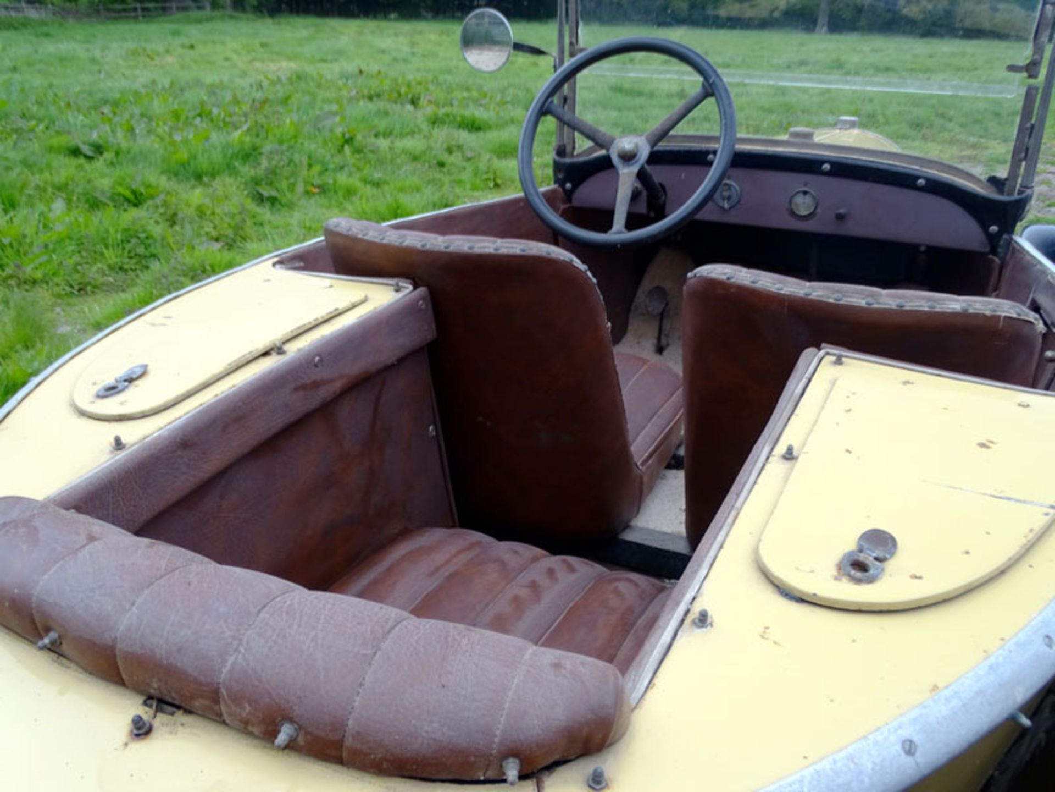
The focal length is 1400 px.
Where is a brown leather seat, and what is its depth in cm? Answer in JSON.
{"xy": [797, 321], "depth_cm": 178.4}
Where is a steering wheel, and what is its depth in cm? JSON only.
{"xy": [629, 146], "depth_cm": 250.0}
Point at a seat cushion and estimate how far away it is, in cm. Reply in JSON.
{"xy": [513, 592], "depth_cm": 187.8}
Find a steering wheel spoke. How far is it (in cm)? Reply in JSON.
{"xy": [677, 116], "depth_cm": 244.4}
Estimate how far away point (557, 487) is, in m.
2.164
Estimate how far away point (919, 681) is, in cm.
134.1
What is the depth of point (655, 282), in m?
3.063
